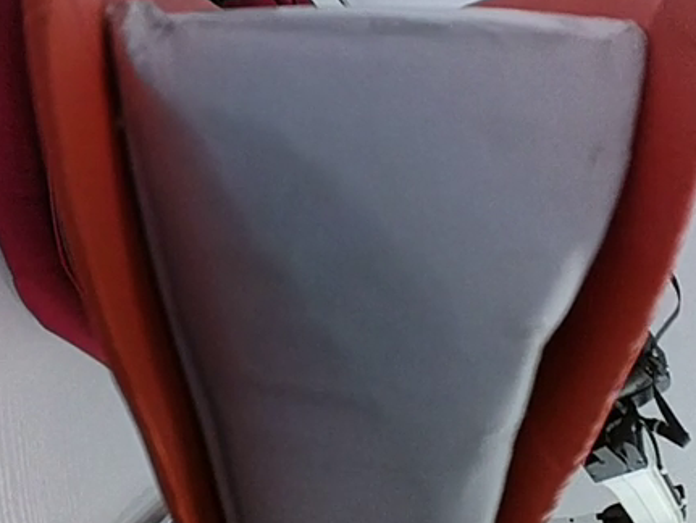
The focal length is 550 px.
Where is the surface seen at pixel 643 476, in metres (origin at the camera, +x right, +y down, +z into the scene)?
(0.306, 0.226, 0.487)

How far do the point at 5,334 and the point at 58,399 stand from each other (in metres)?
0.05

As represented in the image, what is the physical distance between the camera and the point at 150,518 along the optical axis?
1.106 ft

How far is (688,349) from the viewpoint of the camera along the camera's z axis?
0.74 meters

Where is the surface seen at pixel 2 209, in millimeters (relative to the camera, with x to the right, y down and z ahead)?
(-154, -22, 211)

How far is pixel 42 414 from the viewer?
261mm

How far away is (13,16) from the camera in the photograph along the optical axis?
0.598 ft

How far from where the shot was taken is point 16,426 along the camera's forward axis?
243mm

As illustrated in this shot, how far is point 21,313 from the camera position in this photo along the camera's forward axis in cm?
25.2

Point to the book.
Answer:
[370,312]

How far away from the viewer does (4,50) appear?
186 mm

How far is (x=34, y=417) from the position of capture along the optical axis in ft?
0.84

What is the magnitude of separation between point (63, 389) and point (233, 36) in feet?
0.95
